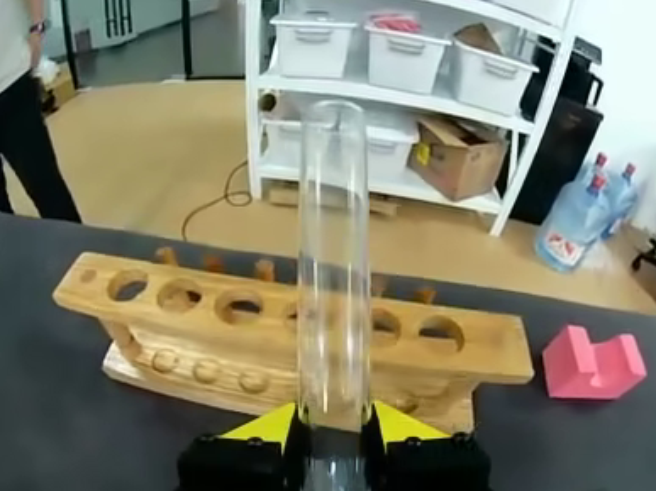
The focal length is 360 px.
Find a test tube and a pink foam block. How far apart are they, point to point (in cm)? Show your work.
Test tube: pixel (333, 207), depth ≈ 10.4 cm
Pink foam block: pixel (582, 368), depth ≈ 20.1 cm
Gap across the image ≈ 18.6 cm
Depth gap = 20.1 - 10.4 = 9.7 cm
Total distance = √(gap across the image² + depth gap²) = √(18.6² + 9.7²) = 21.0 cm
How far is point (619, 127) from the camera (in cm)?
147.3
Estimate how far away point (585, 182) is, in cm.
132.0
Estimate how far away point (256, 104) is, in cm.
124.7
